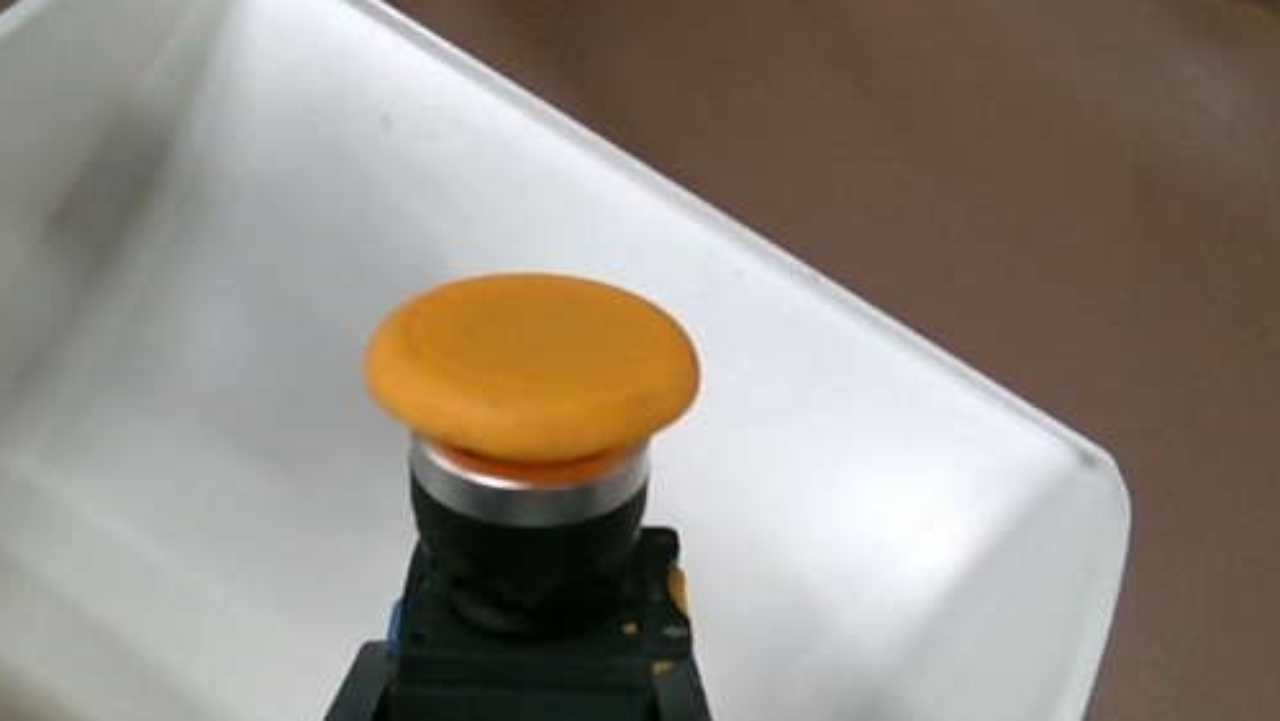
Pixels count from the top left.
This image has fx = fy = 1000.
Test: the yellow button at x=501, y=365 width greater than 0.09 m?
[1] No
[2] Yes
1
